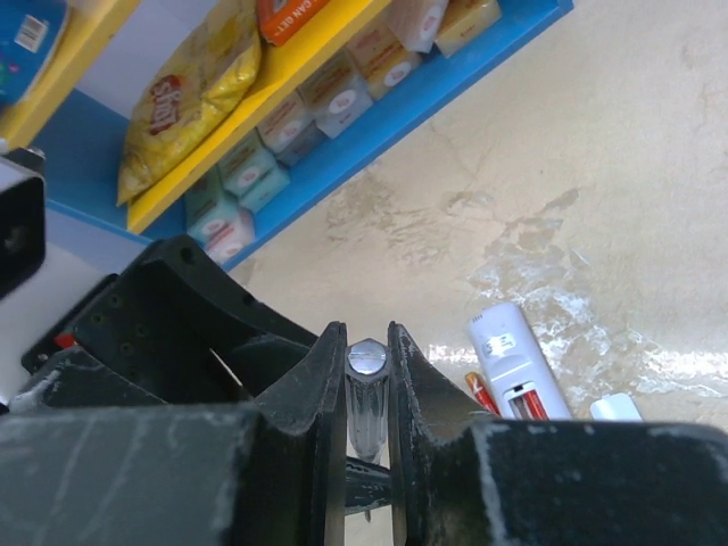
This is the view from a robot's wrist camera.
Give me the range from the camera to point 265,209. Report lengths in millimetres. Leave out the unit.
578
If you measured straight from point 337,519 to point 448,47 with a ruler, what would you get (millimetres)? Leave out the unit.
482
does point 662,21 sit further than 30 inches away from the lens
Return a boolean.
False
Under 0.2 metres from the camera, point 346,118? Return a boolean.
False
